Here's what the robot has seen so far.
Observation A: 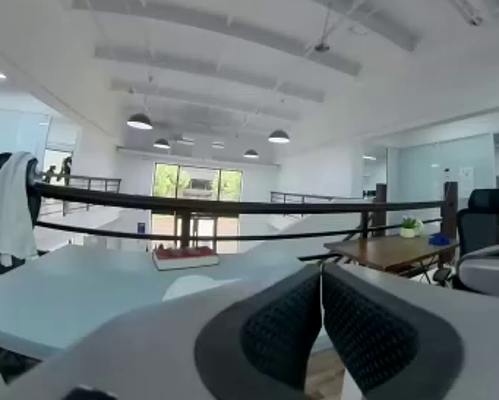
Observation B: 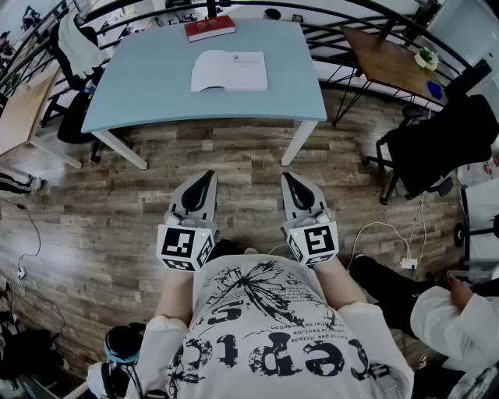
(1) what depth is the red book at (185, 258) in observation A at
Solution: 1.05m.
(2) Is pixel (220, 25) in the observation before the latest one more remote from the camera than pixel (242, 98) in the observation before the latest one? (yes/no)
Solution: No.
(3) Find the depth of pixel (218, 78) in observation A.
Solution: 4.94m.
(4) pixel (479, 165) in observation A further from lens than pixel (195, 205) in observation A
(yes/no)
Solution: Yes.
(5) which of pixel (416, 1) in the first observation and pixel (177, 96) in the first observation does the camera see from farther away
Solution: Pixel (177, 96) in the first observation.
